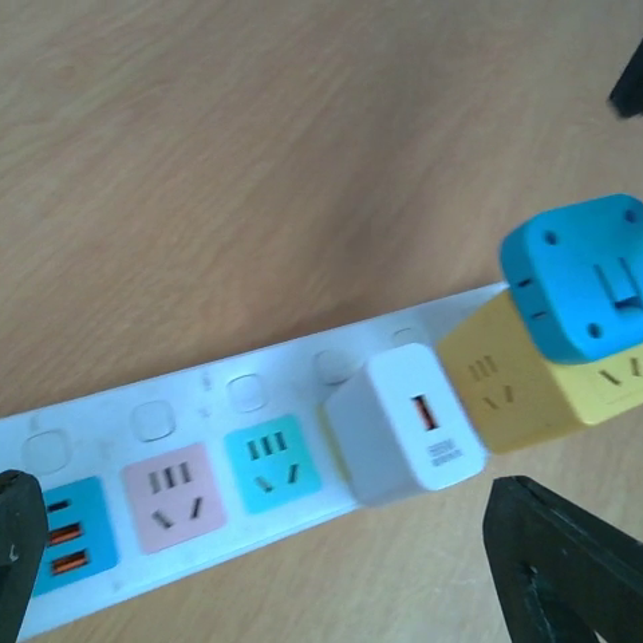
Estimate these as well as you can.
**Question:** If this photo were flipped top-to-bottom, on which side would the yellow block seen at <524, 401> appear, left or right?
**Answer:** Right.

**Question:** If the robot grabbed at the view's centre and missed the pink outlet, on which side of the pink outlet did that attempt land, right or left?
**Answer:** Right.

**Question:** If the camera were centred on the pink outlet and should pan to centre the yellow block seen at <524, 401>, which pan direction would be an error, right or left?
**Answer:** Left.

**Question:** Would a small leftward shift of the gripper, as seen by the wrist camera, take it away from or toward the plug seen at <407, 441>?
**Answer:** Away from.

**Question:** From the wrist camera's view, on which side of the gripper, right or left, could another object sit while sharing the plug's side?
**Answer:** Right.

